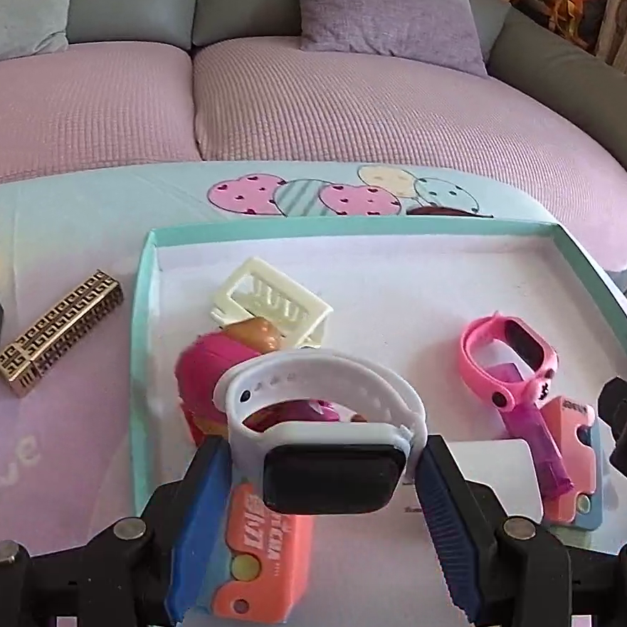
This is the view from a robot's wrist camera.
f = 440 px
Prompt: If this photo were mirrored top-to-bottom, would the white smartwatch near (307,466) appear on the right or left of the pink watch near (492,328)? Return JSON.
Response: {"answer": "left"}

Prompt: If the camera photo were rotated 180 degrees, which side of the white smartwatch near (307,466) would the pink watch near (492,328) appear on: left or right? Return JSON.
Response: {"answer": "left"}

